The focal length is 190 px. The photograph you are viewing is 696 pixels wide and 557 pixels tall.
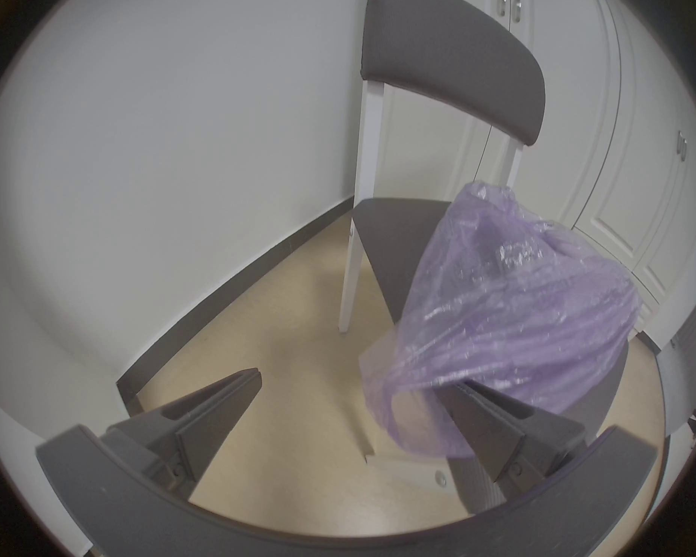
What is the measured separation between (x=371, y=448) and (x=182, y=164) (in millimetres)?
810

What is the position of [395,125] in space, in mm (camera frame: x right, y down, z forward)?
(165, -521, 548)

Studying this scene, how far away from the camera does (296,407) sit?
1.411 feet

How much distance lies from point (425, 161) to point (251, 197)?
59.3 centimetres

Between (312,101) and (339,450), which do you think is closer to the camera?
(339,450)

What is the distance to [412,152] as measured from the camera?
0.58 meters

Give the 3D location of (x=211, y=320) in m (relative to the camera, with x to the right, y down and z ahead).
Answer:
(-0.469, 0.143, 0.573)

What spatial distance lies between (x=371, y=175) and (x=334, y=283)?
0.52 metres

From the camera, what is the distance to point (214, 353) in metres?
0.50

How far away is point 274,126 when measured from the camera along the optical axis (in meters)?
0.49

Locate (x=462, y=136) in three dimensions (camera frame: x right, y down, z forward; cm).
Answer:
(36.1, -44.5, 47.0)

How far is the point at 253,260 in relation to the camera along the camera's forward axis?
2.214 ft

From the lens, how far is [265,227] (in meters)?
0.66

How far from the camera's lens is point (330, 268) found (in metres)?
0.81

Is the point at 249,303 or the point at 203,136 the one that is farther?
the point at 249,303

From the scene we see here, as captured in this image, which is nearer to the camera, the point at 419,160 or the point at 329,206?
the point at 419,160

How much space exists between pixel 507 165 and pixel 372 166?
0.33 m

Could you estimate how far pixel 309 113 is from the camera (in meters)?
0.58

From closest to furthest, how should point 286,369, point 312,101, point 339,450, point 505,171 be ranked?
point 505,171 → point 339,450 → point 286,369 → point 312,101

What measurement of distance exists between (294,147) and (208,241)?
0.44 metres

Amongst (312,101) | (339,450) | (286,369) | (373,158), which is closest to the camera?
(373,158)

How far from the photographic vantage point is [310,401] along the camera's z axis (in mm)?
445

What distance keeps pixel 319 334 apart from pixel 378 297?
258mm
